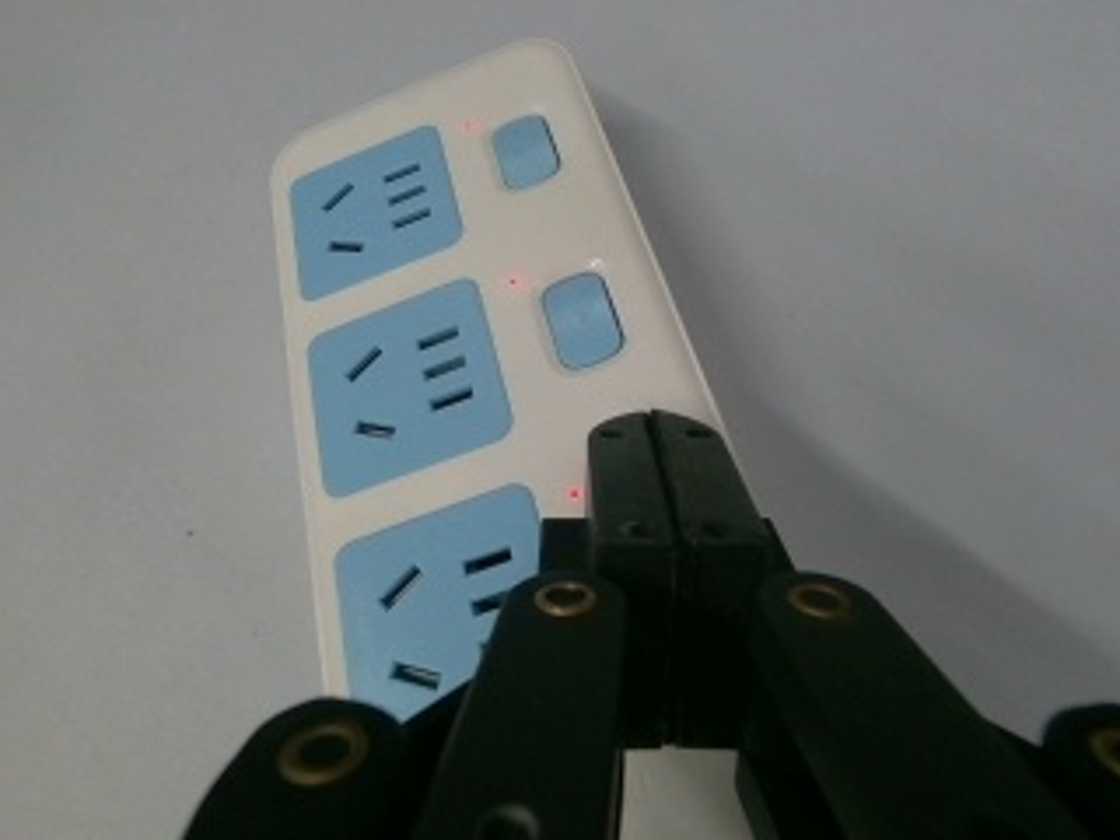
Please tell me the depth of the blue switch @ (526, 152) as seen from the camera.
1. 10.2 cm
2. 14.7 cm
2
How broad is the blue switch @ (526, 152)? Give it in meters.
0.011 m.
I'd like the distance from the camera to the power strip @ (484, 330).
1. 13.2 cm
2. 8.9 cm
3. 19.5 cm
1
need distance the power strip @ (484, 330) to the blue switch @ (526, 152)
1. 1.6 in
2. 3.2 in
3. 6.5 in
1
